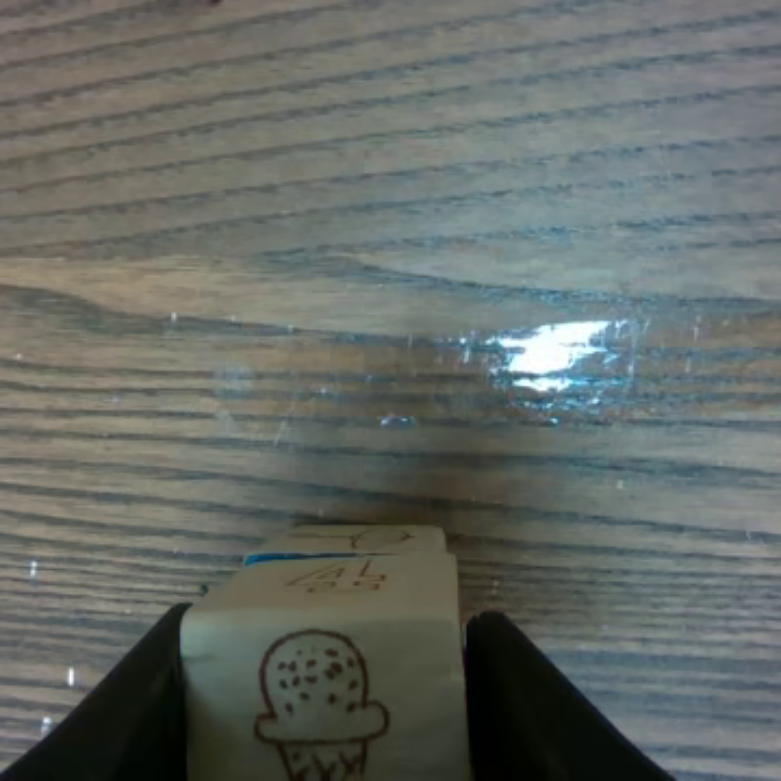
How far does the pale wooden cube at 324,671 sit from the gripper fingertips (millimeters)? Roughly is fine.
19 mm
